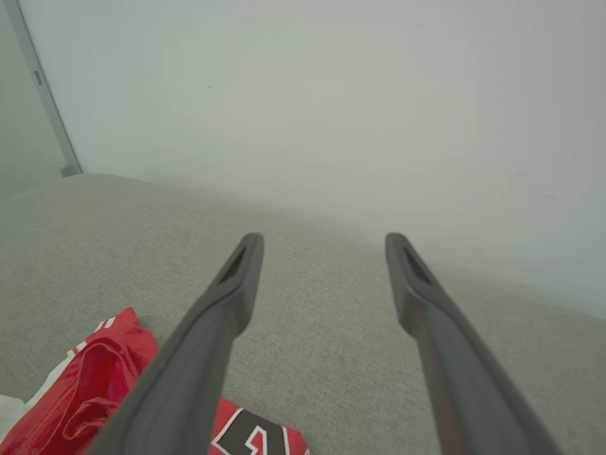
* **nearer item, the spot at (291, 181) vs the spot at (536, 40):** the spot at (536, 40)
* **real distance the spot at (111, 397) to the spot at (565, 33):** 24.6 inches
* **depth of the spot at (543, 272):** 20.3 inches
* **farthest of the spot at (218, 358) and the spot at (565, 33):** the spot at (565, 33)
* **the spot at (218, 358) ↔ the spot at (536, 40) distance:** 20.9 inches
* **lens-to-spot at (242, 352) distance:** 11.8 inches
